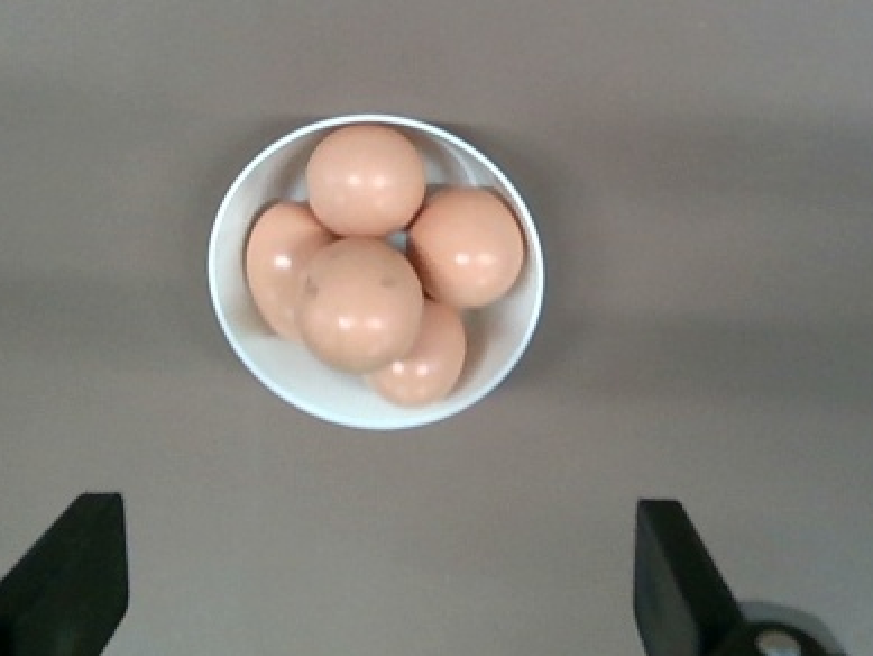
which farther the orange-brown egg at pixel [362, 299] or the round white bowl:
round white bowl
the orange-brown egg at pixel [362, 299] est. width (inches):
1.6
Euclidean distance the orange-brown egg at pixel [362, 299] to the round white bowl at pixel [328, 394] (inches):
2.9
